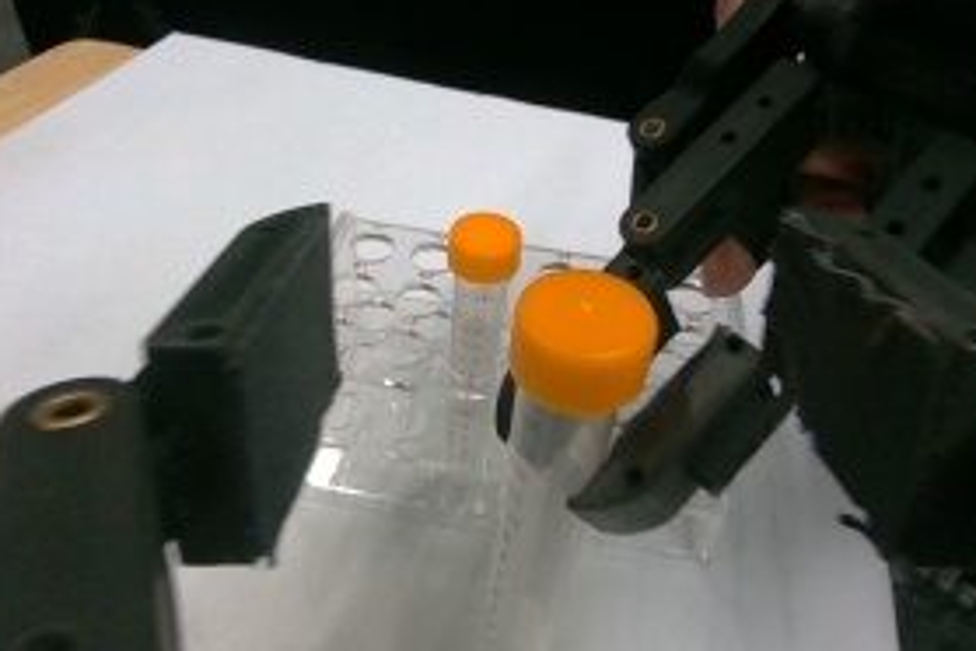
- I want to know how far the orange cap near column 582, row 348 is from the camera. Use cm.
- about 10.7 cm
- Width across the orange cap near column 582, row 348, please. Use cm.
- about 2.1 cm
